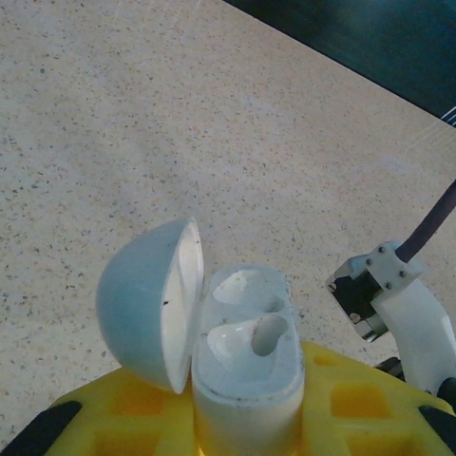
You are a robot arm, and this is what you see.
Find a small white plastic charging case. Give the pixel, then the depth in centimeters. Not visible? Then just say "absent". (247, 380), 6.1 cm
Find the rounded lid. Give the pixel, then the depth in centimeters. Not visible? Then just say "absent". (148, 305), 5.9 cm
